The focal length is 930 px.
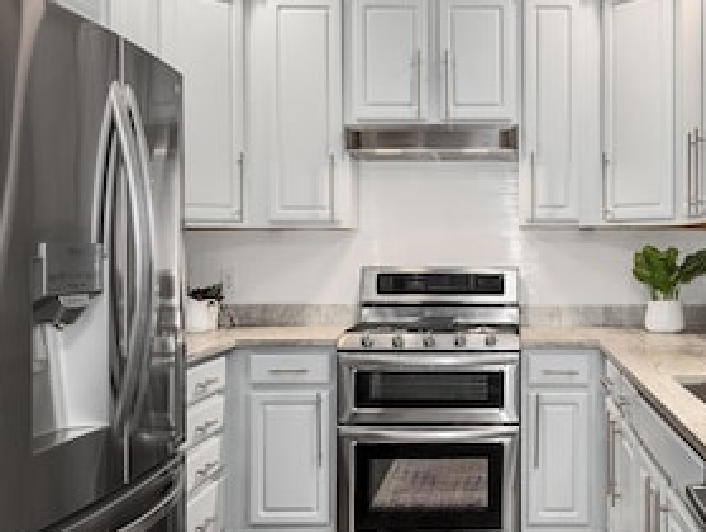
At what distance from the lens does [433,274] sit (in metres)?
4.40

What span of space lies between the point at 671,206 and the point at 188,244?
2.27m

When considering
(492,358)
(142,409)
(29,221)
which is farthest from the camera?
(492,358)

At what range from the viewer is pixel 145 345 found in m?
2.38

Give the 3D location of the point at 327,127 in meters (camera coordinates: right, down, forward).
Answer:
(-0.10, -0.61, 4.25)

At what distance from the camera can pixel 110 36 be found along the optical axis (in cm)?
221

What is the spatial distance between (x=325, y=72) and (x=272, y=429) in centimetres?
157

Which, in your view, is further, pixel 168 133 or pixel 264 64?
pixel 264 64

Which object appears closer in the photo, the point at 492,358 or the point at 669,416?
the point at 669,416

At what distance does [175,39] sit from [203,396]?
1531 mm

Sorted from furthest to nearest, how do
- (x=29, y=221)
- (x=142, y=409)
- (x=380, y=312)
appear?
(x=380, y=312) > (x=142, y=409) > (x=29, y=221)

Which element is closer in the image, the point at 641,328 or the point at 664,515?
the point at 664,515

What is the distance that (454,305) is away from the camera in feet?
14.3

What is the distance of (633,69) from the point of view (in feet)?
12.7

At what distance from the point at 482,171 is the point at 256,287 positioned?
1217mm

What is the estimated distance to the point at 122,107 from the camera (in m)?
2.27

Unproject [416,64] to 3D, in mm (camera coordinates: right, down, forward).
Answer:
(290, -889, 4169)

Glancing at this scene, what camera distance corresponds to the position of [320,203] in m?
4.28

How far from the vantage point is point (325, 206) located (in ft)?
14.0

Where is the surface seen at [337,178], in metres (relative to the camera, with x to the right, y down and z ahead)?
(-0.05, -0.39, 4.27)

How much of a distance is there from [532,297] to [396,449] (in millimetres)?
1080

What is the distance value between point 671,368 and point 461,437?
47.3 inches

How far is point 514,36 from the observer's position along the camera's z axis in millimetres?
4098
